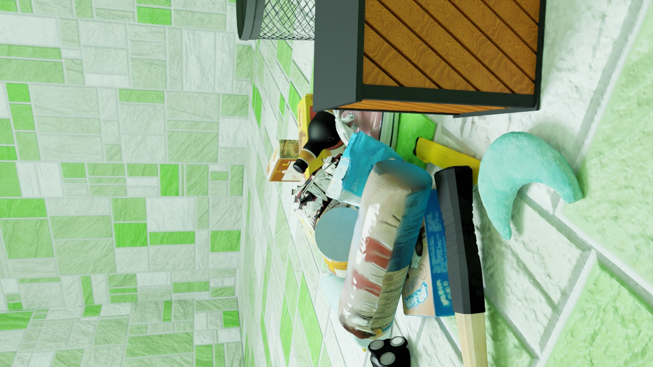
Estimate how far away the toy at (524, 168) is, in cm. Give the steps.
Edge pixels: (483, 206), (566, 159)
True size across the line of sight ≈ 8.5 cm
Apparent size = sqrt((566 - 483)^2 + (206 - 159)^2) = 95 px
Focal length ≈ 470 px
Distance from the camera = focal length * true size / apparent size = 470 * 8.5 / 95 = 42.1 cm
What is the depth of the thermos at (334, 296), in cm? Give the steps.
Edge pixels: (322, 271), (390, 337)
True size across the line of sight ≈ 16.4 cm
Apparent size = sqrt((390 - 322)^2 + (337 - 271)^2) = 95 px
Distance from the camera = focal length * true size / apparent size = 470 * 16.4 / 95 = 81.1 cm
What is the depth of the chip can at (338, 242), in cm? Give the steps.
Edge pixels: (349, 207), (336, 275)
True size across the line of sight ≈ 10.8 cm
Apparent size = sqrt((349 - 336)^2 + (275 - 207)^2) = 69 px
Distance from the camera = focal length * true size / apparent size = 470 * 10.8 / 69 = 73.6 cm
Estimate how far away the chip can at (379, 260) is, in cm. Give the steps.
Edge pixels: (406, 161), (358, 338)
True size across the line of sight ≈ 22.5 cm
Apparent size = sqrt((406 - 358)^2 + (338 - 161)^2) = 183 px
Distance from the camera = focal length * true size / apparent size = 470 * 22.5 / 183 = 57.8 cm
